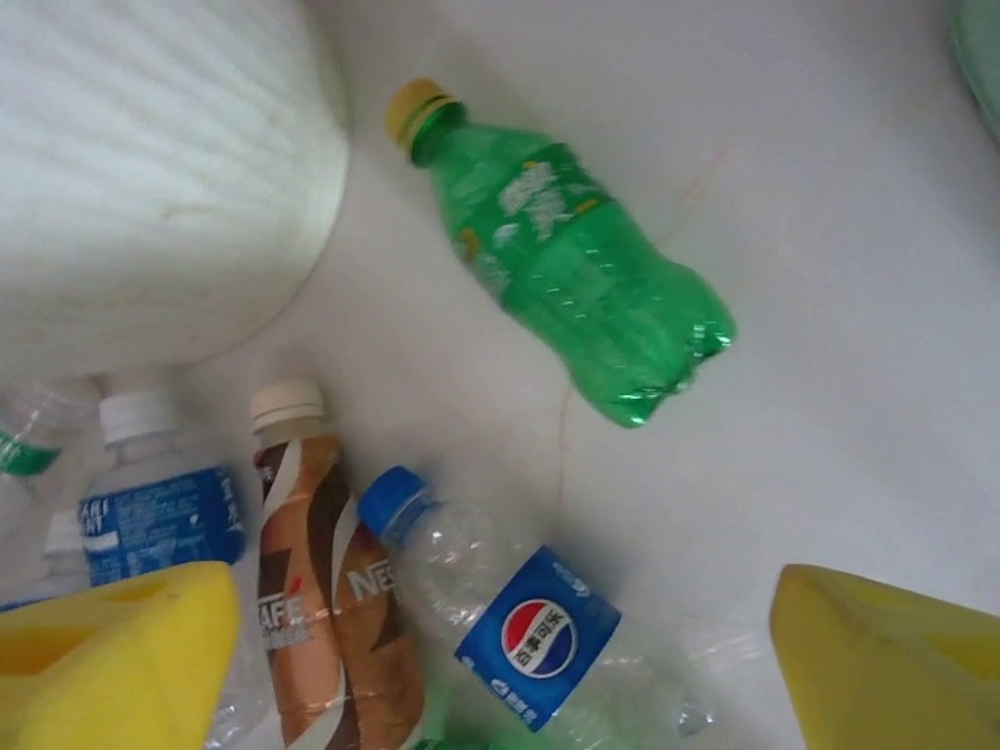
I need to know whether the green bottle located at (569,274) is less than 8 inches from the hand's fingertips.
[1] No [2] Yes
[2] Yes
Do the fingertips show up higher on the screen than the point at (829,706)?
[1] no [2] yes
[2] yes
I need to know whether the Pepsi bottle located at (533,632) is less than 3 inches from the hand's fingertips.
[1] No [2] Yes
[1] No
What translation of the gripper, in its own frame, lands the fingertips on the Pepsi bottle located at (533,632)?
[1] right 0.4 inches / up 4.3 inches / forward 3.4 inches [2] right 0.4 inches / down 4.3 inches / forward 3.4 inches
[2] right 0.4 inches / down 4.3 inches / forward 3.4 inches
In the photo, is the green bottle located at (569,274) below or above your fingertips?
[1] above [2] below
[1] above
